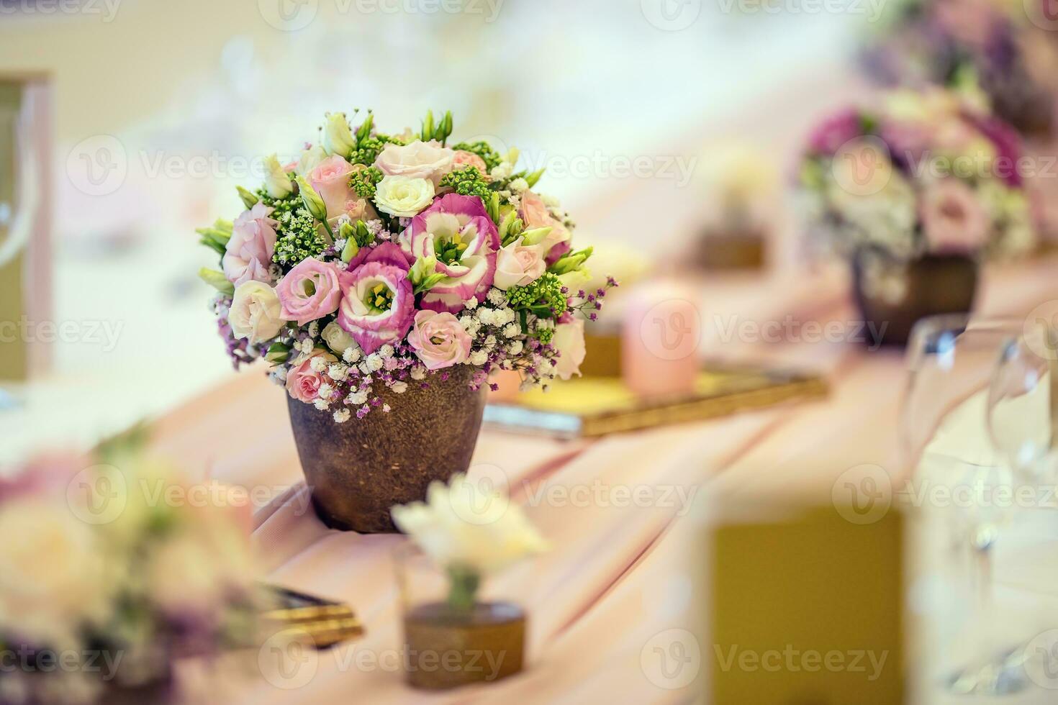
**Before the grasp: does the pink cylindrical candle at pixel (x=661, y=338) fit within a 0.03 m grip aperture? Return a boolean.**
False

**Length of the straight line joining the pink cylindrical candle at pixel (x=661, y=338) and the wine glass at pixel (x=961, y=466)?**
That's roughly 0.409 m.

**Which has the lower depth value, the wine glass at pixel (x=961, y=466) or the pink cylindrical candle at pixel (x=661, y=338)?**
The wine glass is nearer the lens.

